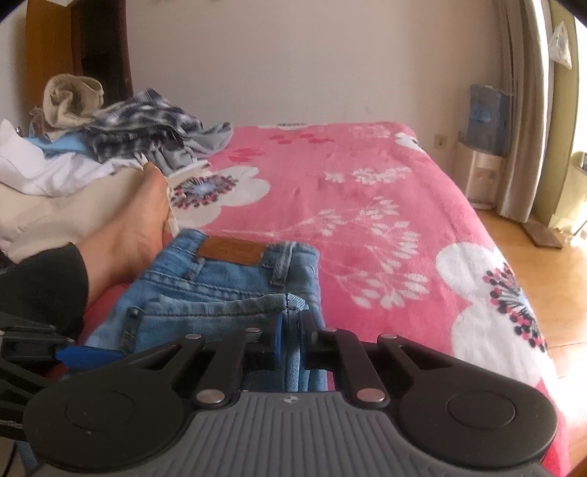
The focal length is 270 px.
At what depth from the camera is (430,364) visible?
0.230ft

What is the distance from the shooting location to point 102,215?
0.357m

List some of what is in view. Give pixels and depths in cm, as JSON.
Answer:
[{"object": "pink bedspread", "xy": [367, 206], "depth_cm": 37.1}]

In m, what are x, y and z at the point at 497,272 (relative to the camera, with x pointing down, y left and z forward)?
(0.022, -0.229, 0.242)

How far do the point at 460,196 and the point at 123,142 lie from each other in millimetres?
612

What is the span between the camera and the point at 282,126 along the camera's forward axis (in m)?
0.900

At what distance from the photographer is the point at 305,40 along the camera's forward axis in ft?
4.245

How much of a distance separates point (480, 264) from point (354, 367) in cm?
26.7

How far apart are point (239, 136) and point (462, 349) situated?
0.818 m

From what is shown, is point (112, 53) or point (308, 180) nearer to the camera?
point (308, 180)

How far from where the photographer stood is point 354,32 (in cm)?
120.2

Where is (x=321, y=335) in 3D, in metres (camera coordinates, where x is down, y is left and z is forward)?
(0.031, -0.011, 0.099)

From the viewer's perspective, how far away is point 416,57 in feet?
3.900

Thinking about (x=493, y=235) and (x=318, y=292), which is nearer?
(x=318, y=292)

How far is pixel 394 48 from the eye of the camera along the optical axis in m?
1.197

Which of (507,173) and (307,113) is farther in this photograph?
(307,113)

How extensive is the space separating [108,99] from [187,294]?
260.0cm

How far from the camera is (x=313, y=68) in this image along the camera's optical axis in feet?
4.569
